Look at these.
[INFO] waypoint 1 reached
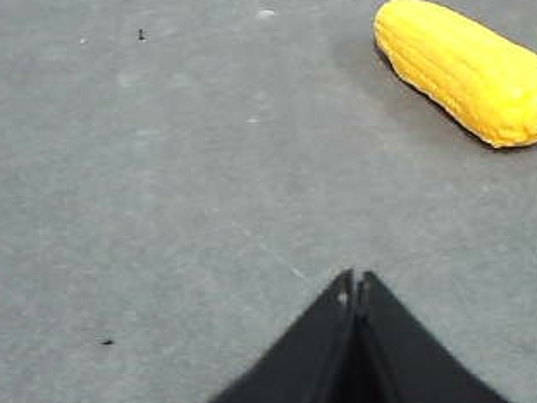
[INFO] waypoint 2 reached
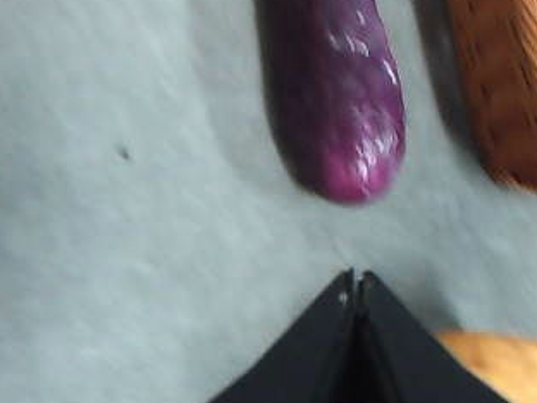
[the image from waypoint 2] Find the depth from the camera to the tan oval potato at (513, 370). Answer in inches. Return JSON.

{"estimate_in": 9.9}

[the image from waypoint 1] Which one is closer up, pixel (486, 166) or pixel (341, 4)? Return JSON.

{"estimate": "pixel (486, 166)"}

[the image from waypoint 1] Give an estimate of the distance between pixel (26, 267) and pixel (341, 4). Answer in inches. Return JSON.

{"estimate_in": 10.6}

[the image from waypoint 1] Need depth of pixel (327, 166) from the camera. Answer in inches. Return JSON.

{"estimate_in": 14.0}

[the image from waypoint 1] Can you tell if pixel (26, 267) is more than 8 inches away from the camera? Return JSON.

{"estimate": true}

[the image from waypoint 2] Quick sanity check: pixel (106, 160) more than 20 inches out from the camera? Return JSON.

{"estimate": false}

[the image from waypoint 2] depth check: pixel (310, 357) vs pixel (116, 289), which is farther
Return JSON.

{"estimate": "pixel (116, 289)"}

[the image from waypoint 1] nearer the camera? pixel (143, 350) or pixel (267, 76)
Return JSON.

{"estimate": "pixel (143, 350)"}

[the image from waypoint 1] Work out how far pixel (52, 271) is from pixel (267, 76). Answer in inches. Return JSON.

{"estimate_in": 6.5}

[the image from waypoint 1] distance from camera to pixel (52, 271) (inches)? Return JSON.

{"estimate_in": 12.6}

